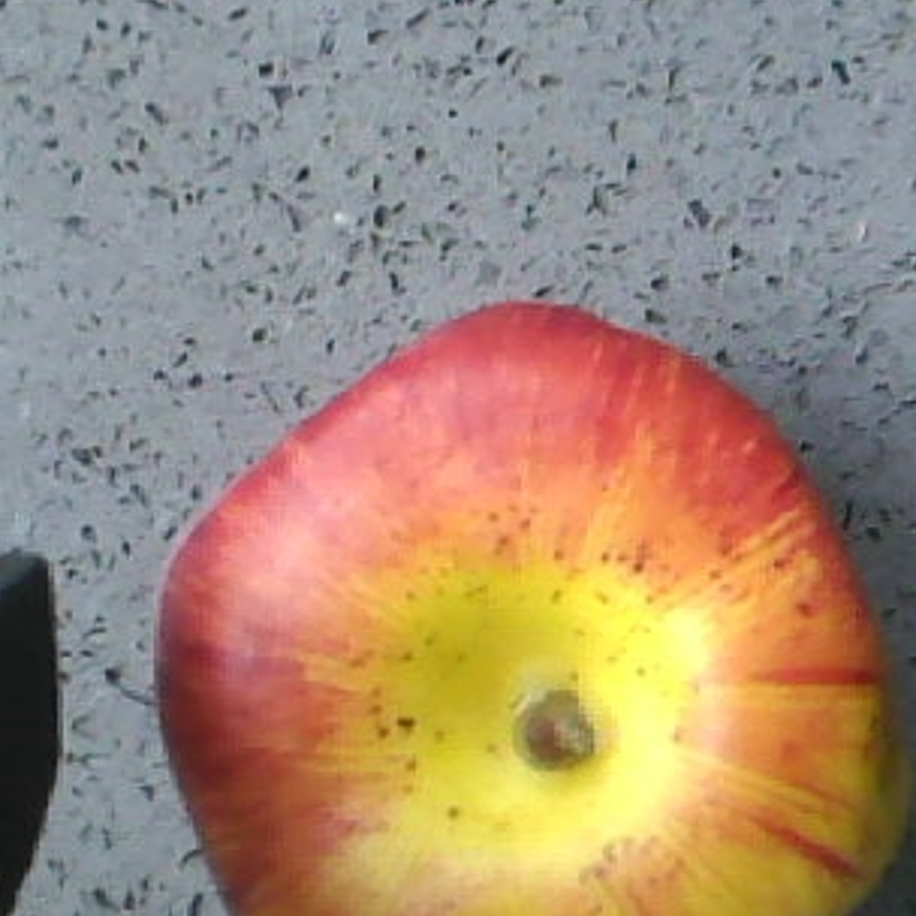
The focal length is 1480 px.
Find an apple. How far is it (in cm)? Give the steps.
Pixel: (540, 763)
Endpoints: (230, 905), (825, 509)
Span in the image = sqrt((825 - 230)**2 + (905 - 509)**2) = 715 px
Physical span ~ 6.0 cm
Distance = focal length * physical span / span in the image = 1480 * 6.0 / 715 = 12.4 cm
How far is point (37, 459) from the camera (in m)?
0.190
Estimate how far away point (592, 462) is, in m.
0.127
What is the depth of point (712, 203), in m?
0.196
